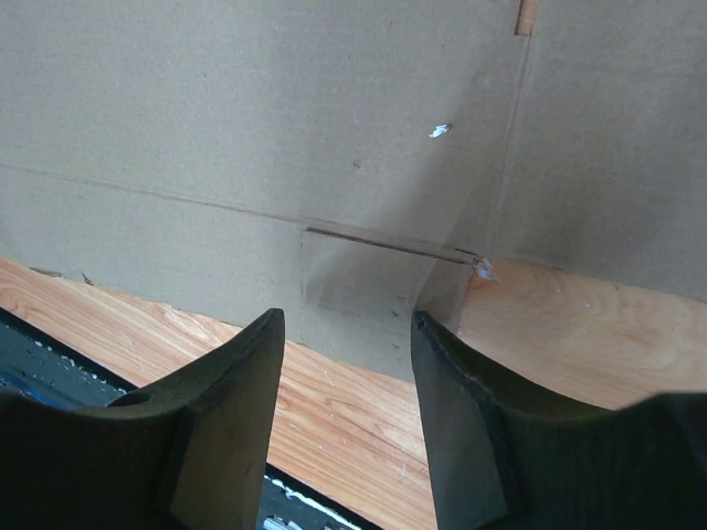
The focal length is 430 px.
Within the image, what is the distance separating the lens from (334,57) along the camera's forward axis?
0.119 metres

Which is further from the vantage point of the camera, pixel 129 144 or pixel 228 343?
pixel 129 144

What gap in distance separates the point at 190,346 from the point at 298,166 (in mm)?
120

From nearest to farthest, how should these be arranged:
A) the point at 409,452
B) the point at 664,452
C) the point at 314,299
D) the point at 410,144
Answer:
1. the point at 664,452
2. the point at 410,144
3. the point at 314,299
4. the point at 409,452

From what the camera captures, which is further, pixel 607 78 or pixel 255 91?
pixel 255 91

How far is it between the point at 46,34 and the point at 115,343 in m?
0.156

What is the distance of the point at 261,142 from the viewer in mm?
141

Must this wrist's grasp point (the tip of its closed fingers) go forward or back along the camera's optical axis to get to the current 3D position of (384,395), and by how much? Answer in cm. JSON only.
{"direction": "forward", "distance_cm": 2.9}

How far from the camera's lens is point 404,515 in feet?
0.708

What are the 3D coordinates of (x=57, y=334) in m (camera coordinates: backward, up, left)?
(-0.258, -0.044, 0.178)

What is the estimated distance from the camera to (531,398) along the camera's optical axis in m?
0.075

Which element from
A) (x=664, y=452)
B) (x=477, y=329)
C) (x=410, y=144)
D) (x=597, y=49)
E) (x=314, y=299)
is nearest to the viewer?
(x=664, y=452)

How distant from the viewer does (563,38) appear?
3.85 inches

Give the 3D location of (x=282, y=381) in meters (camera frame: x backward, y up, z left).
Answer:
(-0.199, -0.055, 0.032)

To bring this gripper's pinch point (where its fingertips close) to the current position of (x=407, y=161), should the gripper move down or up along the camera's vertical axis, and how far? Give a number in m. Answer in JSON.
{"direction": "up", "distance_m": 0.049}

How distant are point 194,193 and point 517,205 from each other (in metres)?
0.114

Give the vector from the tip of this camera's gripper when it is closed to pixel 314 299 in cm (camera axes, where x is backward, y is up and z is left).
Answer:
(-1.7, 0.5, 0.8)

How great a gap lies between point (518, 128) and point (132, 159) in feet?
0.458

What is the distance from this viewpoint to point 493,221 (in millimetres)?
125

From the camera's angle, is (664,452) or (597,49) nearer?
(664,452)

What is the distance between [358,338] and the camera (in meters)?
0.167

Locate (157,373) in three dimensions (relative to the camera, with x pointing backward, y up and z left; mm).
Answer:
(-237, -62, 107)

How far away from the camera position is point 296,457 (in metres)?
0.226

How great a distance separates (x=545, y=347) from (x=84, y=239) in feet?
0.666

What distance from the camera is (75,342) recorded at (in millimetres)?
256

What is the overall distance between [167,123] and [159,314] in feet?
0.324

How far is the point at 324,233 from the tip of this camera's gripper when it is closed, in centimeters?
3.0
